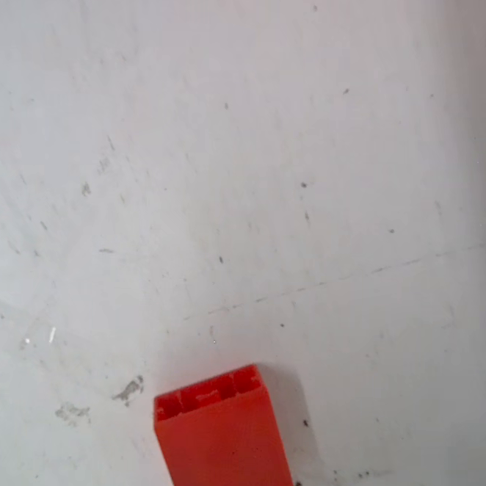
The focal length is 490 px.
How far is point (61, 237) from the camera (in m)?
0.129
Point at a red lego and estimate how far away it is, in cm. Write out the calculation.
Location: (217, 429)
Opposite edges: (171, 475), (280, 439)
Size in pixels = √((280 − 171)² + (475 − 439)²) = 115 px
Real size ≈ 3.1 cm
Distance from the camera = focal length × real size ÷ size in pixels = 490 × 3.1 ÷ 115 = 13.2 cm
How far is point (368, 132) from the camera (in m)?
0.130
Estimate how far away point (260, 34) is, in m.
0.121
